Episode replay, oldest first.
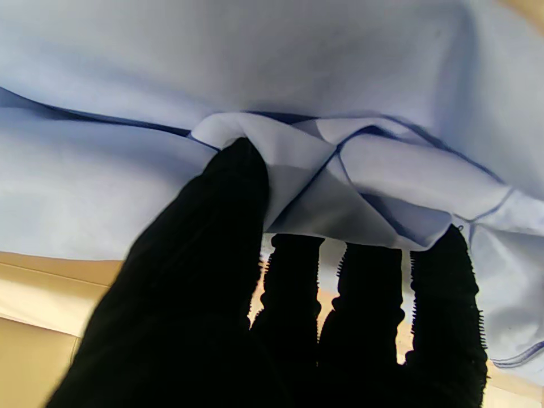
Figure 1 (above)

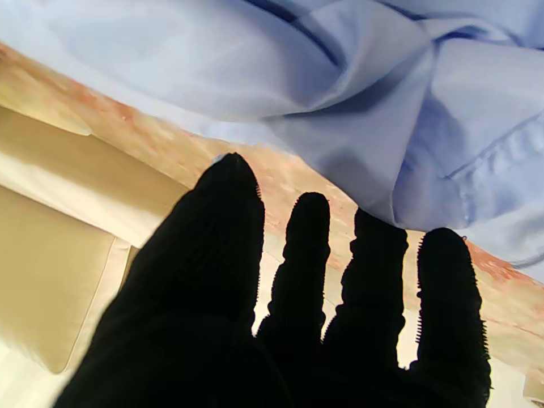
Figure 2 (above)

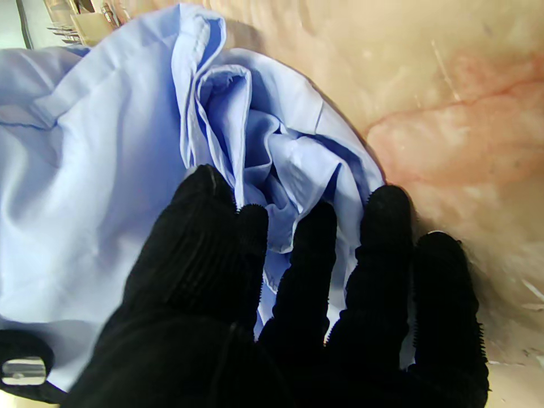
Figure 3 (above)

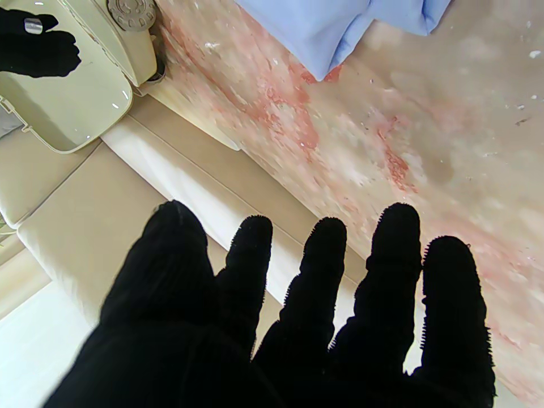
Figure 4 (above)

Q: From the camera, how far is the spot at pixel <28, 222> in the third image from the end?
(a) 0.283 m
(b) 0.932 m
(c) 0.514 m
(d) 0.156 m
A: c
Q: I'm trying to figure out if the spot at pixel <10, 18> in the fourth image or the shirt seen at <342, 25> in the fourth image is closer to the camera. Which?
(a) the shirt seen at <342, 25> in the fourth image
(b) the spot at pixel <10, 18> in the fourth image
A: a
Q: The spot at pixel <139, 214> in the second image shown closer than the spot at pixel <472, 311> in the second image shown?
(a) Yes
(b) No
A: b
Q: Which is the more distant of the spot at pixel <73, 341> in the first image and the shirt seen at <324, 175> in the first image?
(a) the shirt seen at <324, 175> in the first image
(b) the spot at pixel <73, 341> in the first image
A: b
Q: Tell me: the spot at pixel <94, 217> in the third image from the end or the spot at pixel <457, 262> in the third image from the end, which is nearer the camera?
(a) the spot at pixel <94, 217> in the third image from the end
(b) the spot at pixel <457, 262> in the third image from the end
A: b
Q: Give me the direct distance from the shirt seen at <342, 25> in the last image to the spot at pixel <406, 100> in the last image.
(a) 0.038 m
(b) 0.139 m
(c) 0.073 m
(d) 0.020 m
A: c
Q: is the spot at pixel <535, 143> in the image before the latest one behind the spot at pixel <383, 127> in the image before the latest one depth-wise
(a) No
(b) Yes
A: a
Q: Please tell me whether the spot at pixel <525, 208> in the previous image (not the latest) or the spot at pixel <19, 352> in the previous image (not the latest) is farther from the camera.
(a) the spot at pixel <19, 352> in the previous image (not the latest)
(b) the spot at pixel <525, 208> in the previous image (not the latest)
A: a
